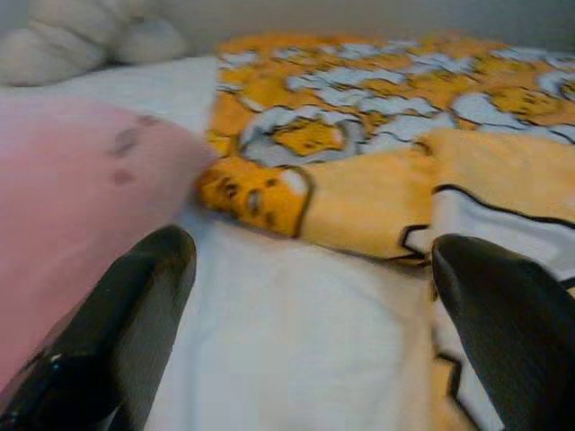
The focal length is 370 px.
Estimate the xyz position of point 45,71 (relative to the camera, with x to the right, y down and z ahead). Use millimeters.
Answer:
(-581, -344, 877)

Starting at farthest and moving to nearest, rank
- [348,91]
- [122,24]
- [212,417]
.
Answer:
[122,24], [348,91], [212,417]

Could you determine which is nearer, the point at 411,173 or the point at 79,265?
the point at 79,265

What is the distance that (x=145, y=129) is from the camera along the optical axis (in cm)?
28.6

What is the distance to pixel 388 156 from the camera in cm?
35.4

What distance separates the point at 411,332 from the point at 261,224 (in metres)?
0.154

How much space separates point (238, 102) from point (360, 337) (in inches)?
18.13

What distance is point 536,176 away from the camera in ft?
0.855

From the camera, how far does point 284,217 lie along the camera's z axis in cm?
31.1

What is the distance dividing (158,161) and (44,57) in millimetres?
840

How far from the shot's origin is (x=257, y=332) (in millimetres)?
240

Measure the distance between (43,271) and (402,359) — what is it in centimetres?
19.7

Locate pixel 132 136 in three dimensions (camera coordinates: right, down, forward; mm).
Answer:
(-114, -57, 270)

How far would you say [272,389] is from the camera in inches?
8.25

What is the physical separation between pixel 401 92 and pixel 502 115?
17.6 cm

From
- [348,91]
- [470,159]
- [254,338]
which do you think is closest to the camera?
[254,338]

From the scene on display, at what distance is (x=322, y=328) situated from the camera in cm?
23.8

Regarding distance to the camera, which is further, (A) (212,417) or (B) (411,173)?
(B) (411,173)

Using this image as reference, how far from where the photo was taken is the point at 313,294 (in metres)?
0.262

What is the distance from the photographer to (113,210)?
0.217 metres

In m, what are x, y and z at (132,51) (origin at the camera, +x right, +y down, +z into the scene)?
(-0.411, -0.434, 0.971)

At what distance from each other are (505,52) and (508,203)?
0.790m

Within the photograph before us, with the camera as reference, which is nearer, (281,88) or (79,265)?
(79,265)
